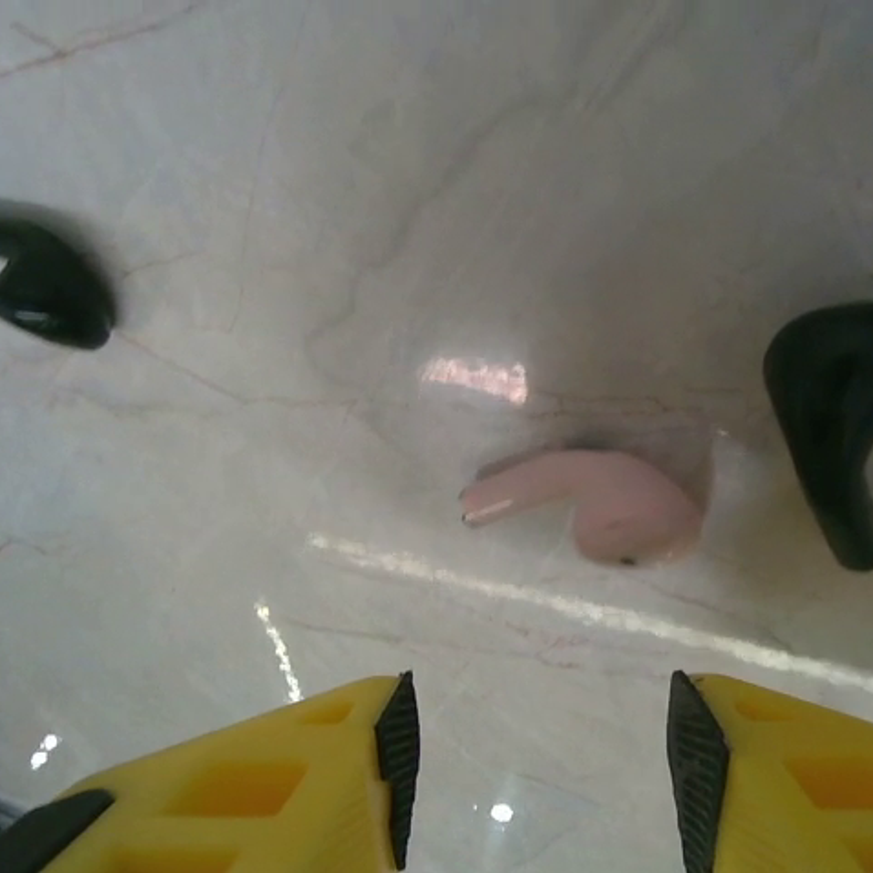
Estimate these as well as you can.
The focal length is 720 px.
(1) If a cloth is pulled across the picture starting from the right edge, which gets covered first: the pinkish-white earbud at pixel (638, 519) or the black earbud at pixel (50, 291)?
Solution: the pinkish-white earbud
(2) Reading the picture like a line of English text, which of the pinkish-white earbud at pixel (638, 519) or the black earbud at pixel (50, 291) would you reach last?
Solution: the pinkish-white earbud
(3) If the picture were mirrored top-to-bottom, would the black earbud at pixel (50, 291) then sit nearer the bottom edge than the pinkish-white earbud at pixel (638, 519)?
Solution: yes
